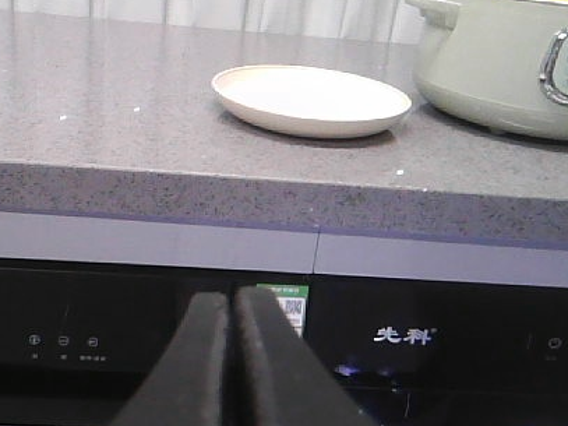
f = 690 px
### Okay, how far behind point (106, 282) does point (461, 18) sit?
10.5cm.

### What is the distance between point (332, 173) and point (461, 18), measured point to point?
23.4cm.

### Which is more close to camera, point (500, 362) or point (101, 145)?
Point (101, 145).

### Could you estimate how far point (17, 102) is from the camera?
64.2cm.

### what is distance of point (332, 173) to the camera
56.2cm.

### How far from the camera would you say point (536, 340) is?
64.0cm.

